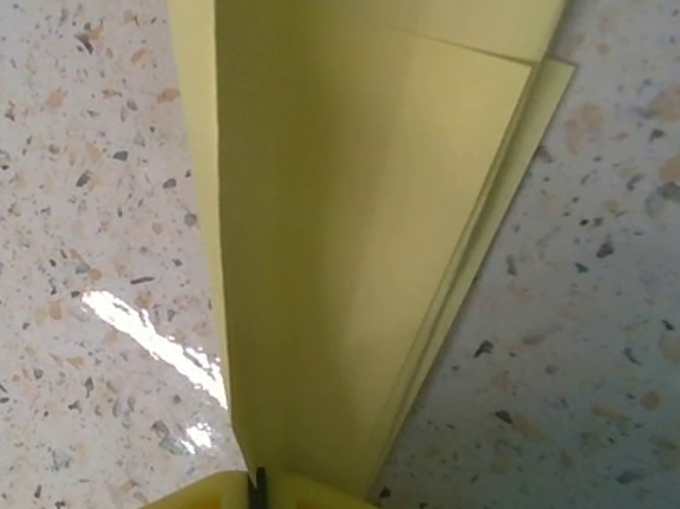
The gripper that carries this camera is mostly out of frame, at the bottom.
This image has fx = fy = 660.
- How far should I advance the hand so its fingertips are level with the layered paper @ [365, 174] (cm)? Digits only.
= 1.6
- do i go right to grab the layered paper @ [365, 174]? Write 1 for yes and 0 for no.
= 1
